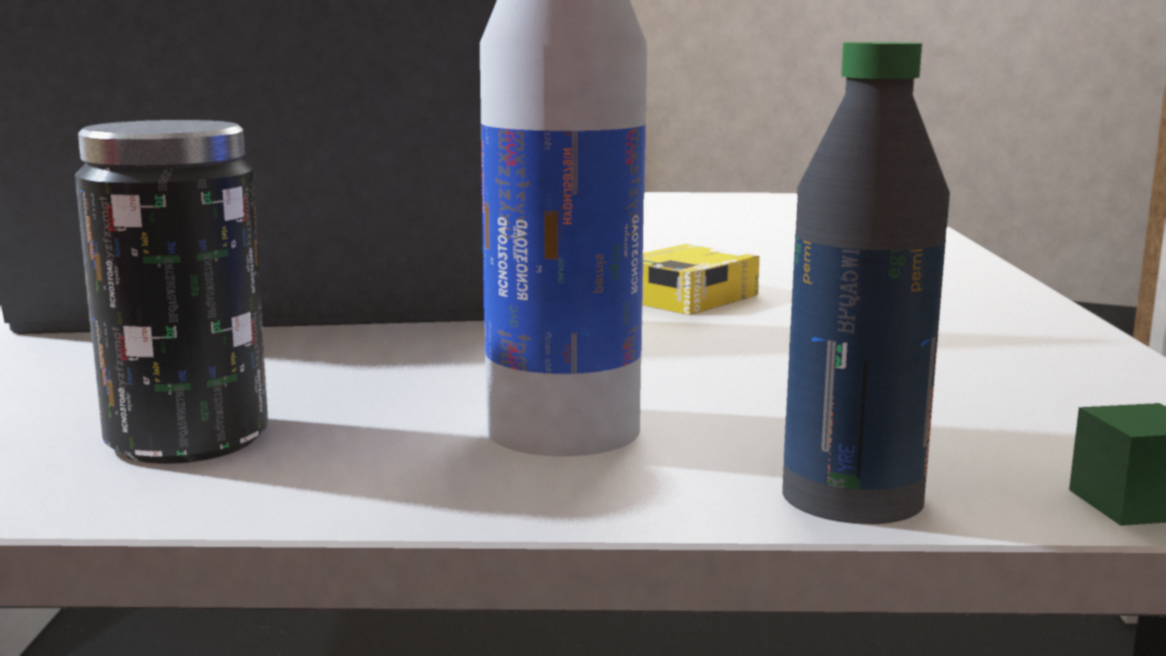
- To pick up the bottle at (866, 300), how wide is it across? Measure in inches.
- 2.3 inches
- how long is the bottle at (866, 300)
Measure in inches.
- 7.5 inches
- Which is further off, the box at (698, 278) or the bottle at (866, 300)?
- The box
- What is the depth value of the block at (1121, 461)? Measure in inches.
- 19.1 inches
